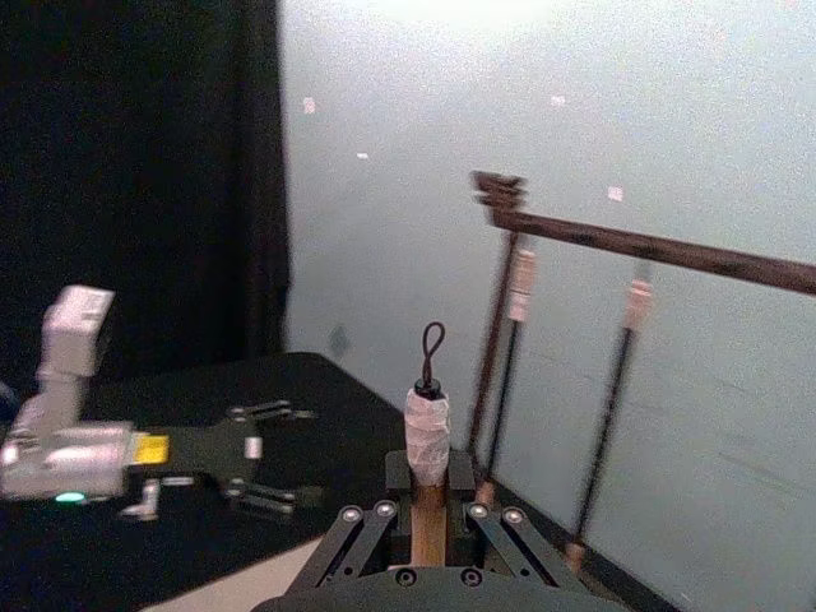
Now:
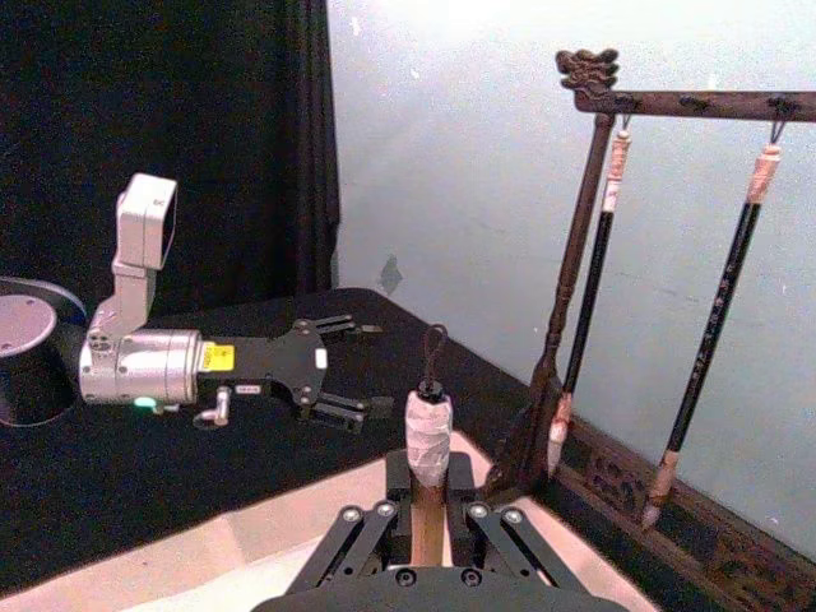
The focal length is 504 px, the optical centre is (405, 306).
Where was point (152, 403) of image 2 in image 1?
[78, 498]
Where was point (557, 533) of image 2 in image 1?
hidden
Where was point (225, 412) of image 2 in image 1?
[153, 505]
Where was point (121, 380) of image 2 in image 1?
[46, 476]
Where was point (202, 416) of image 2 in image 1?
[127, 511]
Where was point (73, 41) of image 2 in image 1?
[27, 114]
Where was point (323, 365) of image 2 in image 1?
[254, 454]
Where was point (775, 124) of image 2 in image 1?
[644, 260]
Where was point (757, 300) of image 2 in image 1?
[660, 389]
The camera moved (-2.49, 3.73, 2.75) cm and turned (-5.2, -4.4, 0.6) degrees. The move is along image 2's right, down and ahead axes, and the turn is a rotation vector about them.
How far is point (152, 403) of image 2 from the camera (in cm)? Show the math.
In image 1: (78, 498)
Lens distortion: small
Corrected for the turn = (78, 498) rotated by (5.2, 4.4, -0.6) degrees = (140, 443)
Disparity in y = 443 - 403 = 40 px
Pixels from centre = 443 - 306 = 137 px
Depth = (focal length · move down - pixels from centre · move ahead) / disparity = (504 · 3.73 - 137 · 2.75) / 40 = (1879.92 - 376.75) / 40 = 1503.17 / 40 = 37.6 cm
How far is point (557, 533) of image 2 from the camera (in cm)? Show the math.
In image 1: hidden, so can't triangulate
Estimated depth ≈ 41.2 cm
